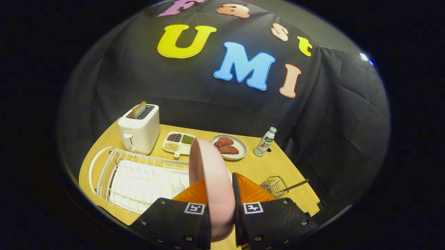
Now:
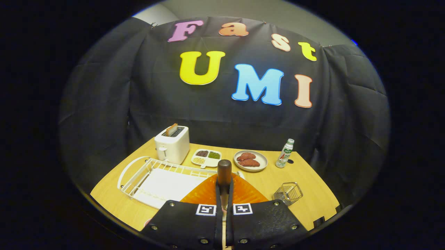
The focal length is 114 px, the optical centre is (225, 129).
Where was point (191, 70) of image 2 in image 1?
[172, 42]
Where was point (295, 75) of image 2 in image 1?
[286, 64]
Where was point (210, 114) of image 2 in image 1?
[185, 92]
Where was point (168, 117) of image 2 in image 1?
[136, 95]
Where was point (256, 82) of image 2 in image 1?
[244, 63]
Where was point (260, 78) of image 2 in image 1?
[249, 60]
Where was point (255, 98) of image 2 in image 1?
[239, 79]
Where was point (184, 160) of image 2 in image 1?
[153, 147]
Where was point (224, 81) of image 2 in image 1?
[208, 57]
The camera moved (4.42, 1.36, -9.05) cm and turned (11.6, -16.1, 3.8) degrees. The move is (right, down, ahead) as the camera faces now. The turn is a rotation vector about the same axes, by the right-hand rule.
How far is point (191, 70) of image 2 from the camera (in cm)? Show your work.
Match in image 1: (172, 42)
Lens distortion: too large to triangulate
Estimated depth ≈ 69.3 cm
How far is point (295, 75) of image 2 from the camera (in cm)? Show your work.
Match in image 1: (286, 64)
Lens distortion: too large to triangulate
Estimated depth ≈ 67.7 cm
